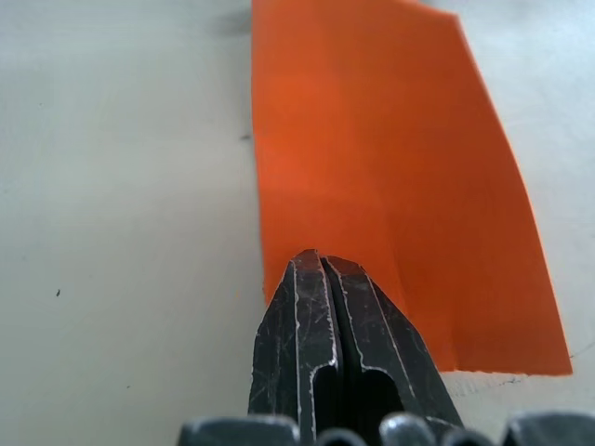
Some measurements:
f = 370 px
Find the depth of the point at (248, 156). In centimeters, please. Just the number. 12.2
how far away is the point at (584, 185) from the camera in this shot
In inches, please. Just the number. 4.6
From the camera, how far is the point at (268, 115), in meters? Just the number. 0.125
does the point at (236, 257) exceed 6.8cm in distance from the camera Yes
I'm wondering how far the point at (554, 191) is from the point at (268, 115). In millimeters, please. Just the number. 98
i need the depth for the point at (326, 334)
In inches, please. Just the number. 2.5
